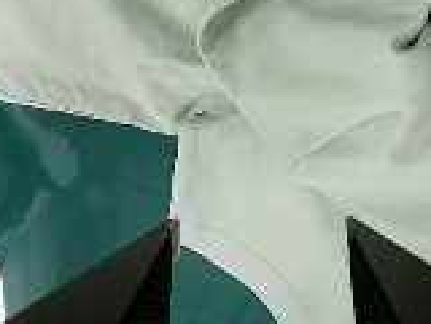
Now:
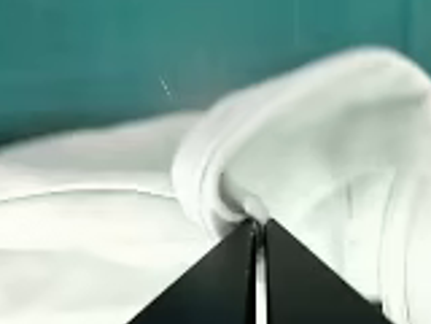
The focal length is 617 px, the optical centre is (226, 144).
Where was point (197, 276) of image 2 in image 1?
on the gripper
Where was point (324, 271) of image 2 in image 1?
on the gripper
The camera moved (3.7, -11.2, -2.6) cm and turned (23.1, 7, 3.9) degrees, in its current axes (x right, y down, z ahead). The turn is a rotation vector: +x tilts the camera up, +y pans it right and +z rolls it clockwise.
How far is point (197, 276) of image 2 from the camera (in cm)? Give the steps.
In image 1: it moves with the camera, so can't triangulate
Depth by eye ~ 12.9 cm
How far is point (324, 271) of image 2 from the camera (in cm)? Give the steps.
In image 1: it moves with the camera, so can't triangulate
Depth by eye ~ 13.4 cm
